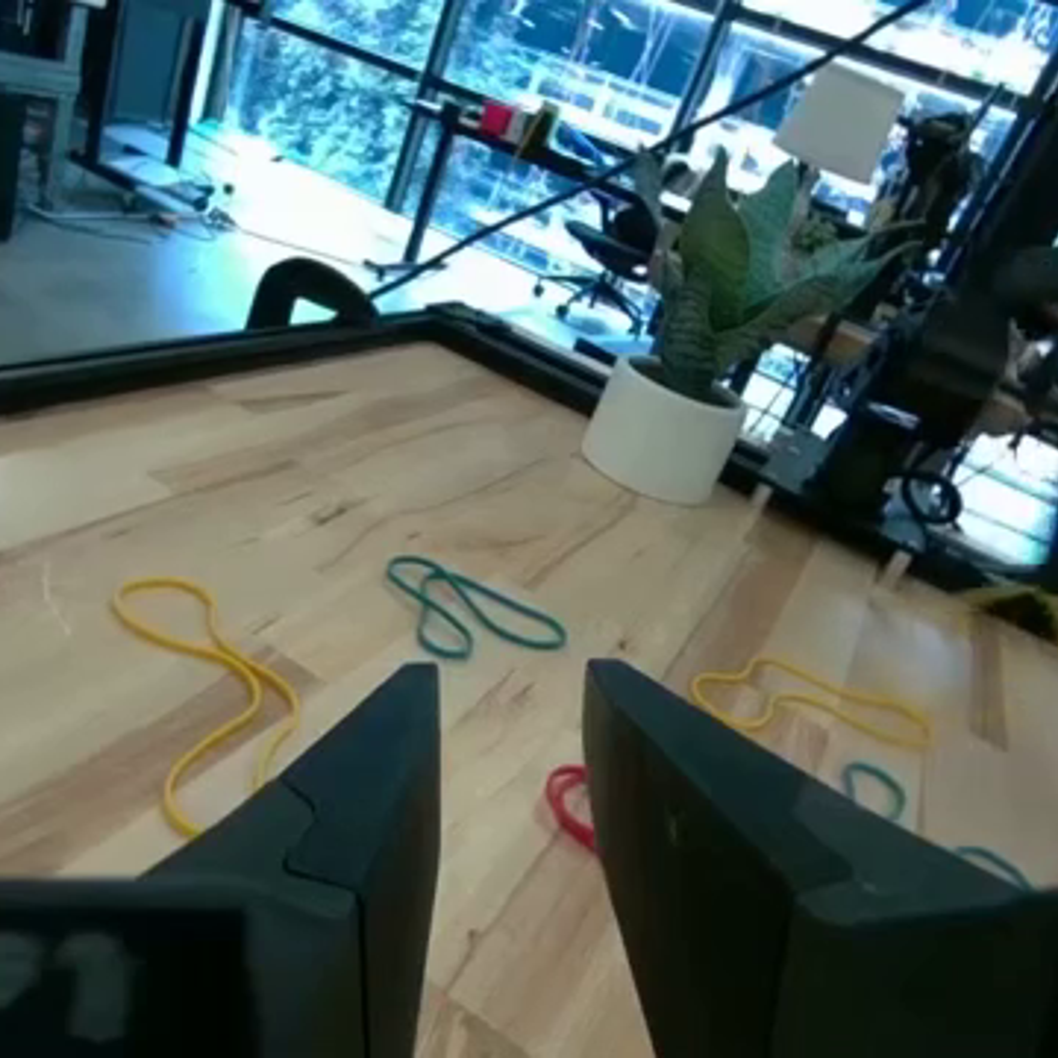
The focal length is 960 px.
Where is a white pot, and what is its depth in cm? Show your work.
Pixel: (659, 436)
Edges: (596, 413), (727, 457)
Span in the image = sqrt((727 - 596)**2 + (457 - 413)**2) = 138 px
Actual span ~ 9.6 cm
Depth = focal length * actual span / span in the image = 960 * 9.6 / 138 = 66.8 cm
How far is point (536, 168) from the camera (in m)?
3.830
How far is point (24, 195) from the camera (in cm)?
373.3
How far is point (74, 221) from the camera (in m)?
3.786
